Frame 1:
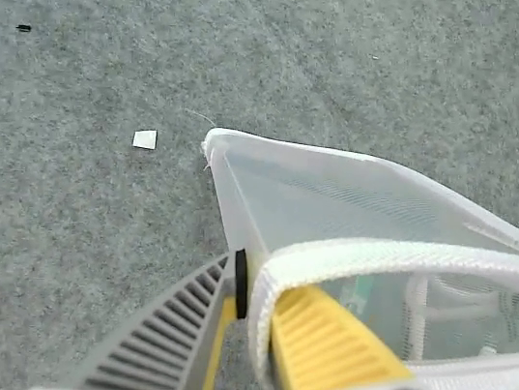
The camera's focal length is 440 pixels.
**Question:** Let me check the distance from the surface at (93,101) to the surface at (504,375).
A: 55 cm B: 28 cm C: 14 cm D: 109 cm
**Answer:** B

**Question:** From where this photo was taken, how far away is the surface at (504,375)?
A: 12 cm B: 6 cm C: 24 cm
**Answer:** A

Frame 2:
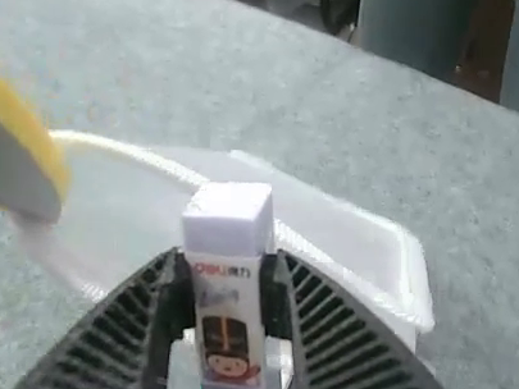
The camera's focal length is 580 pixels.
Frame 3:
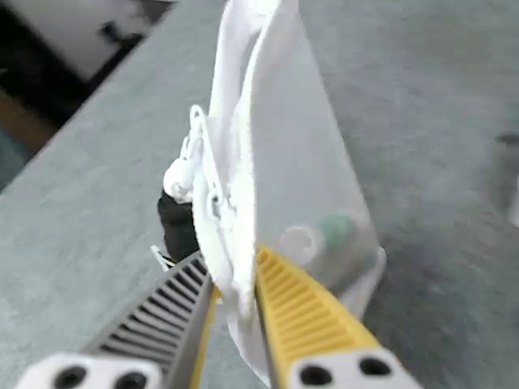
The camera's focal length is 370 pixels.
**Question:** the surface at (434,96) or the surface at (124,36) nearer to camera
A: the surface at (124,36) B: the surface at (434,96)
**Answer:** B

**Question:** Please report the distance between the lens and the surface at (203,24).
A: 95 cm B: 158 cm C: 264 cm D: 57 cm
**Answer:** D

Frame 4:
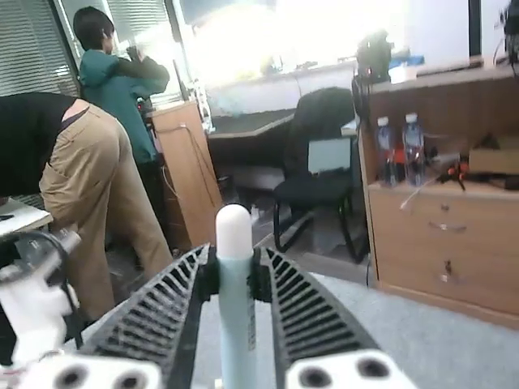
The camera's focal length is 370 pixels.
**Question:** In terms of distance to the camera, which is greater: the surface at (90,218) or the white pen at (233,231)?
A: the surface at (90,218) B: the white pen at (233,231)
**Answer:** A

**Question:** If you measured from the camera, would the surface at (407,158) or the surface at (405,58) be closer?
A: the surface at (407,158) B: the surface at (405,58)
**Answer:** A

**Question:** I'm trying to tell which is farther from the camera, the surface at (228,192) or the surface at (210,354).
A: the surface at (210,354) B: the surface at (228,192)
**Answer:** B

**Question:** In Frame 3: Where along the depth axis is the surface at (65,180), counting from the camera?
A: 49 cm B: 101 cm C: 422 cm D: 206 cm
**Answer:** A

